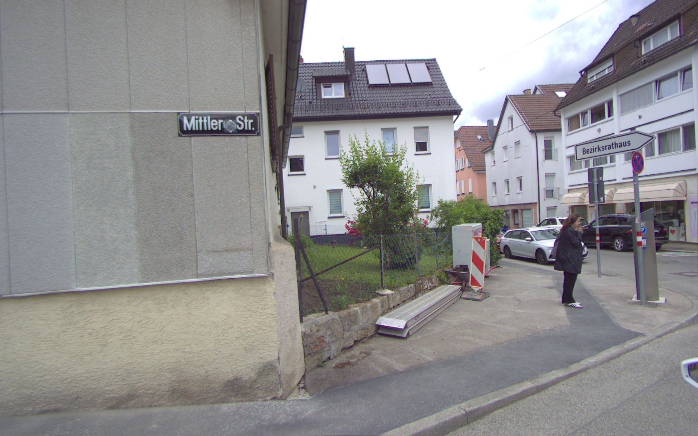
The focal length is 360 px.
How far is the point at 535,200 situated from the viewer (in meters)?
31.8

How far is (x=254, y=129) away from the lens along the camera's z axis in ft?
9.42

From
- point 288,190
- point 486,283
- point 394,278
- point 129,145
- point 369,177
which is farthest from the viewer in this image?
point 288,190

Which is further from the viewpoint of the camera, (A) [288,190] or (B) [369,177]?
(A) [288,190]

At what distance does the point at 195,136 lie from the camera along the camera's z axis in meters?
2.78

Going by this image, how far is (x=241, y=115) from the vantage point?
2.81m

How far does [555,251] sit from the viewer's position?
6699mm

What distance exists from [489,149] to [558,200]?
1407 cm

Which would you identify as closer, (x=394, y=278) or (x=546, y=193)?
(x=394, y=278)

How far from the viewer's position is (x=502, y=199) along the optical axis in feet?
121

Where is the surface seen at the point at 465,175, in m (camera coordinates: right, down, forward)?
(14.81, -5.64, 46.55)

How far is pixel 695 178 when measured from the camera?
1746cm

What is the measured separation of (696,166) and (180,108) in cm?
2279

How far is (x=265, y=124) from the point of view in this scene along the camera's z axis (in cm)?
425

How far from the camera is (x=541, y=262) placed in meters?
14.3

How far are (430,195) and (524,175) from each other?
17662 millimetres

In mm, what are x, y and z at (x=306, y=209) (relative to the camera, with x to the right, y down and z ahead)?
(-2374, -580, 18829)

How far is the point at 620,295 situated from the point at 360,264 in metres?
5.39

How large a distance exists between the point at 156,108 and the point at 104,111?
352 millimetres

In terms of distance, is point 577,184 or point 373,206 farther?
point 577,184

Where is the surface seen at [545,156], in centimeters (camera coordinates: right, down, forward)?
(1724, -545, 3185)

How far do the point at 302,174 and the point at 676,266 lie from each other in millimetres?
15349

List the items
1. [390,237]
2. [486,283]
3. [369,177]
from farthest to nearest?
[486,283] → [390,237] → [369,177]
